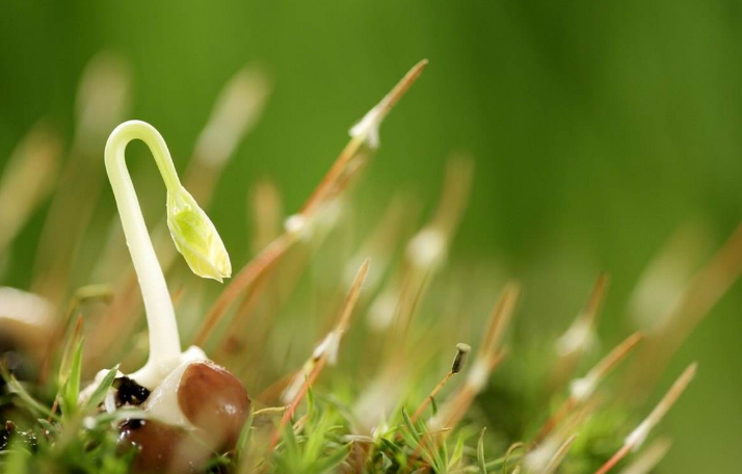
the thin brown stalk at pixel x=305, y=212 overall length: 4.0 cm
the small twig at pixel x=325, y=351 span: 2.1 cm
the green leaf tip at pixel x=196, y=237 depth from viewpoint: 12.3 cm
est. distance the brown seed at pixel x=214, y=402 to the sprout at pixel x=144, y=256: 1.7 cm
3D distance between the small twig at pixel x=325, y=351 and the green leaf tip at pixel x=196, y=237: 1.6 cm
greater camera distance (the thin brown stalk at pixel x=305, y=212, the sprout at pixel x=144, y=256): The thin brown stalk
